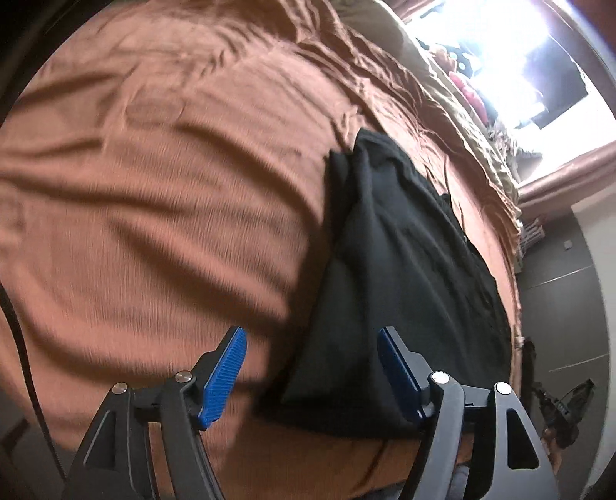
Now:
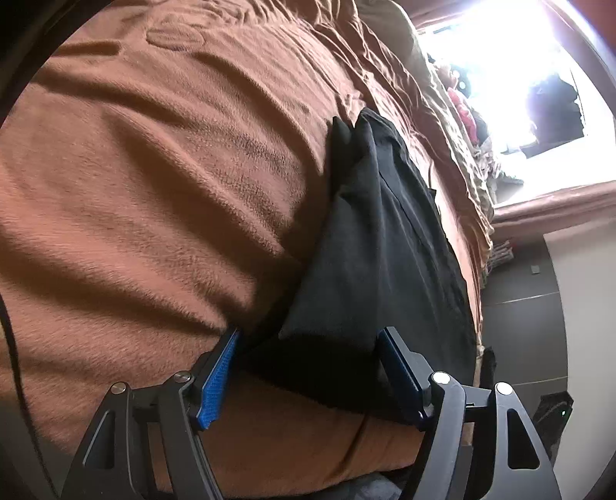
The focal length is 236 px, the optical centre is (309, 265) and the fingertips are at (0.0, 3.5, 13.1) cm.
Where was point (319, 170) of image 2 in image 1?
[319, 219]
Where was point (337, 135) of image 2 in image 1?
[334, 172]
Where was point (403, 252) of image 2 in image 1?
[412, 282]
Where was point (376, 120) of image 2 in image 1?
[373, 142]
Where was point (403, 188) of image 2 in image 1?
[411, 207]
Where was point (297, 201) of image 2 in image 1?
[300, 257]
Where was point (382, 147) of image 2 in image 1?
[383, 170]
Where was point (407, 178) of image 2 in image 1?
[414, 195]
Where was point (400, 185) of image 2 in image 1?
[406, 206]
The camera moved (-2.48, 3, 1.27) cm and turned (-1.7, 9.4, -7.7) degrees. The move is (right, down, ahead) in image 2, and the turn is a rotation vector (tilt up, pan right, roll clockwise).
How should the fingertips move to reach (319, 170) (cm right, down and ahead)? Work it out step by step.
Match in image 1: (319, 219)
Lens distortion: too large to triangulate
Estimated depth ≈ 17.5 cm
Right of the camera ≈ 0.8 cm
Down from the camera ≈ -7.5 cm
From the fingertips = (right, down, depth) - fingertips = (0.8, -7.5, 17.5) - (0.0, 3.5, 13.1) = (0.8, -11.0, 4.4) cm
Would closing now pinch that exact spot? no
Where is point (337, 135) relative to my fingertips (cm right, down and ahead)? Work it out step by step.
Match in image 1: (334, 172)
Lens distortion: too large to triangulate
Estimated depth ≈ 20.5 cm
Right of the camera ≈ 2.7 cm
Down from the camera ≈ -12.7 cm
From the fingertips = (right, down, depth) - fingertips = (2.7, -12.7, 20.5) - (0.0, 3.5, 13.1) = (2.7, -16.2, 7.4) cm
Would closing now pinch that exact spot? no
